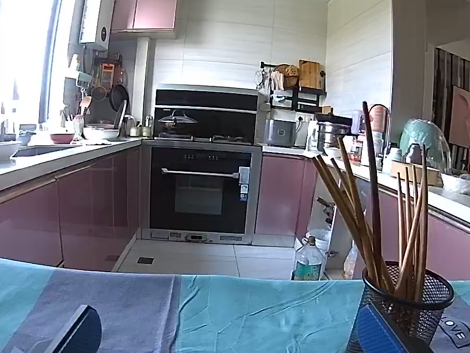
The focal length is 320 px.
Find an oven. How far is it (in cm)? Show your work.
Position in the image: (203, 188)
Endpoints: (144, 188), (257, 195)
Apparent size = √((257 - 144)² + (195 - 188)²) = 113 px
True size ≈ 86.5 cm
Distance = focal length · true size / apparent size = 320 · 86.5 / 113 = 245.0 cm
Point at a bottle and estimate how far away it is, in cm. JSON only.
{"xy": [307, 256], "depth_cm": 182.5}
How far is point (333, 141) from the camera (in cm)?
208.1
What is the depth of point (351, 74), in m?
2.18
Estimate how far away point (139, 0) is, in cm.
221.1
